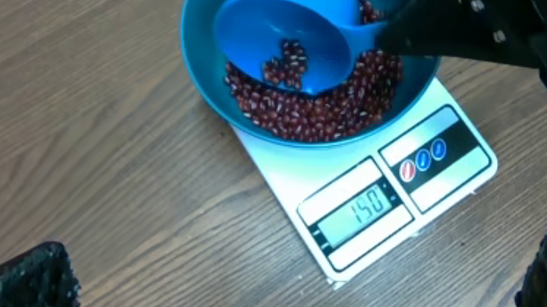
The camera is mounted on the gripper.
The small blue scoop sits seven inches from the gripper's fingertips.
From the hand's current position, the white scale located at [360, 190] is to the right.
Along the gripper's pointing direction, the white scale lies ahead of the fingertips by eight inches.
